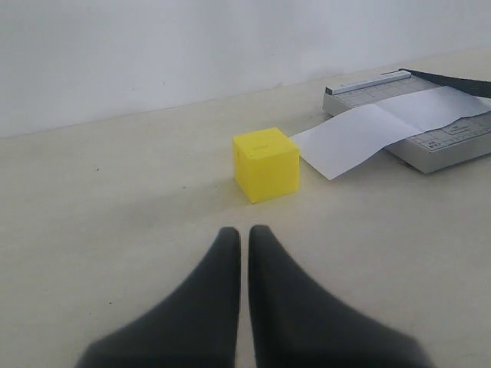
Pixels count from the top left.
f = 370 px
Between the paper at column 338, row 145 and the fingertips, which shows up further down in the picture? In the picture, the fingertips appear further down.
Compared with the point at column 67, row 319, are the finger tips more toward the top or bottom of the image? The finger tips are closer to the top edge than the point at column 67, row 319.
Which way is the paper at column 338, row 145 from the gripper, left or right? Should be right.
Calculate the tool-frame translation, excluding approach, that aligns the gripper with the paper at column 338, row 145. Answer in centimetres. You'd move 13.4 centimetres to the right and 7.2 centimetres down.
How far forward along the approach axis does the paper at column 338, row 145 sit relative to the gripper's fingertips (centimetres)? 35.7 centimetres along the approach axis.
